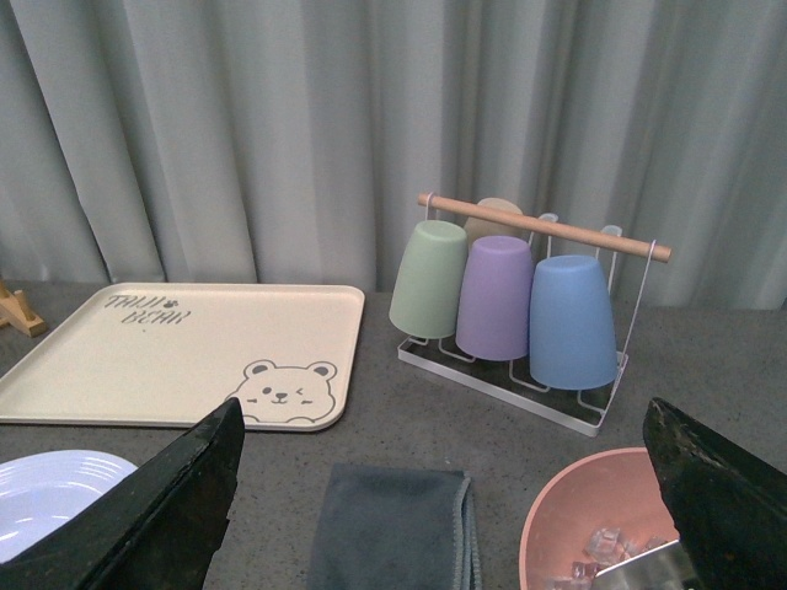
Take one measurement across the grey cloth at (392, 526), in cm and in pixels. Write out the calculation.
Real span: about 12.4 cm
Edges: (316, 526), (476, 526)
Span in the image = 476 - 316 = 160 px
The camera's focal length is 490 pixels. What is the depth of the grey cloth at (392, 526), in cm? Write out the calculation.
Distance from the camera = focal length * real span / span in the image = 490 * 12.4 / 160 = 38.0 cm
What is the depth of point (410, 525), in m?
0.377
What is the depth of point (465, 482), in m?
0.397
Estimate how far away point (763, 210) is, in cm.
62.5
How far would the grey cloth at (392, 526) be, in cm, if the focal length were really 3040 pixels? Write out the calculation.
Distance from the camera = focal length * real span / span in the image = 3040 * 12.4 / 160 = 235.6 cm
